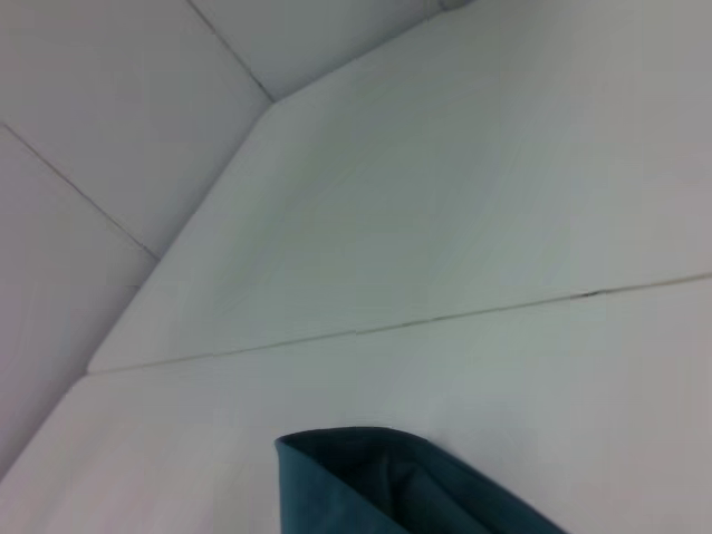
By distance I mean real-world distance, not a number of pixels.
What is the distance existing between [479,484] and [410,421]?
83 millimetres

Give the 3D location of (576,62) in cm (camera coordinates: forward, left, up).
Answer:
(62.3, -20.2, 18.7)

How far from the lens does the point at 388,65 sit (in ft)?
3.104

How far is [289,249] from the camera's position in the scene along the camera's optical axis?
74.0 centimetres

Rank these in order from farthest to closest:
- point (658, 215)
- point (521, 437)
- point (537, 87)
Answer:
point (537, 87), point (658, 215), point (521, 437)

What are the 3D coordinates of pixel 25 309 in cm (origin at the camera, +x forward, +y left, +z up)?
(87.0, 41.9, -5.4)

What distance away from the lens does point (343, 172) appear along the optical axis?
0.792 m

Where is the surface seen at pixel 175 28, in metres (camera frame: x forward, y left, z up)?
(1.079, 0.283, 0.376)

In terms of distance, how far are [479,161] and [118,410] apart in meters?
0.456

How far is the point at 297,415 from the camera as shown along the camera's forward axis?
52.0 centimetres

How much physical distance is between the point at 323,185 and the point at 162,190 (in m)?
0.349

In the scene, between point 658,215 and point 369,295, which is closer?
point 658,215

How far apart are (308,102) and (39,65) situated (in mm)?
379

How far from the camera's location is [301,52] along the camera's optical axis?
3.576ft

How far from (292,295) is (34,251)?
0.424 meters

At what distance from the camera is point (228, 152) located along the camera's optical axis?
3.707 feet

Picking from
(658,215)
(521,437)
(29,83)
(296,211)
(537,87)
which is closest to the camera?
(521,437)

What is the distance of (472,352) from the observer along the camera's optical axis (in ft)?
1.467

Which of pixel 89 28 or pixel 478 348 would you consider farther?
pixel 89 28

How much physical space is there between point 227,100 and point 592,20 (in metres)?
0.652

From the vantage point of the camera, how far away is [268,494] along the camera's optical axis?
0.477 meters

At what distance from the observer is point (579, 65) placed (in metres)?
0.616
